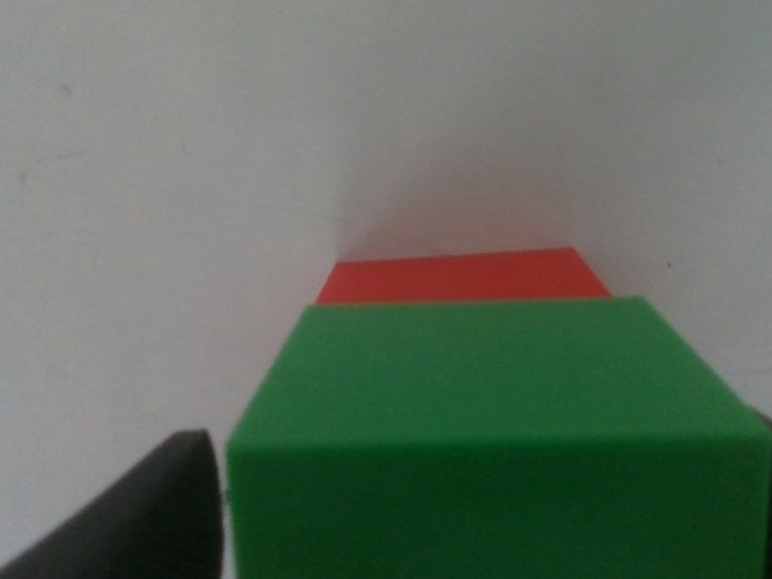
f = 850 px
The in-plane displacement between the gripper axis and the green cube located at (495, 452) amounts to 0 cm to the right and 2 cm up.
